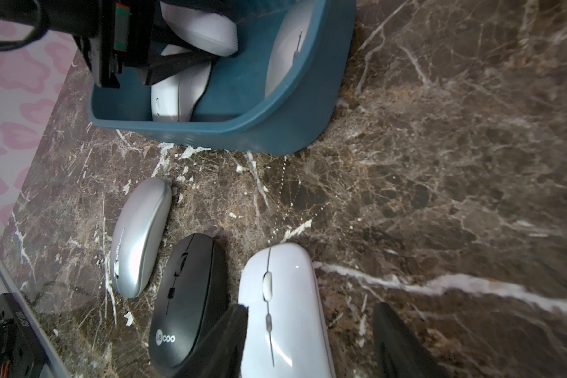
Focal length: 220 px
- TCP correction for the white desk mouse located at <283, 318>: left: 14 mm and down: 26 mm
- the white desk mouse located at <283, 318> depth value: 123 mm
